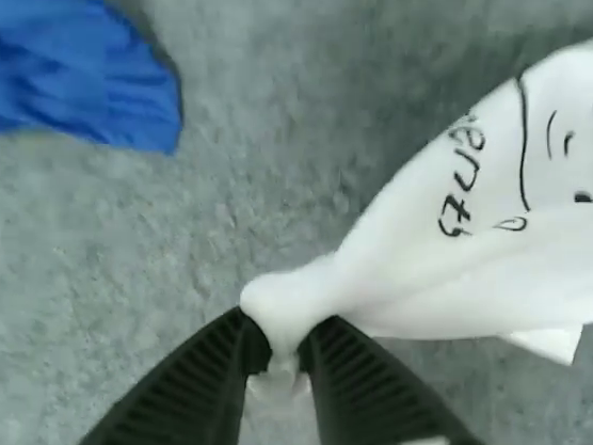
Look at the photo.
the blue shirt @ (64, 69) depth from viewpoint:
0.250m.
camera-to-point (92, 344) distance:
0.280m.
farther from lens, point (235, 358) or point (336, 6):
Point (336, 6).
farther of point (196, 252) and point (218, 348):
Point (196, 252).
